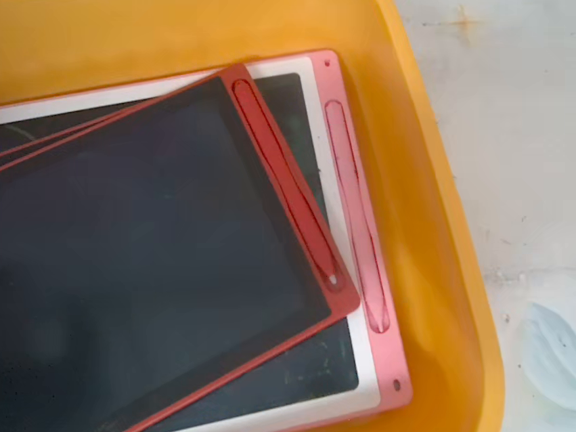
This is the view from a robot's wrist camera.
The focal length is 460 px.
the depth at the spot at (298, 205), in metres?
around 0.240 m
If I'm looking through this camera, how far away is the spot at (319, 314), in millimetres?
around 222 mm
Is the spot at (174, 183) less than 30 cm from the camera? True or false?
true
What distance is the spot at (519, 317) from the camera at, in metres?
around 0.238 m
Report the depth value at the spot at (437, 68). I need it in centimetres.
around 28.6 cm
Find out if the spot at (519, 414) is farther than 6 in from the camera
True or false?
true
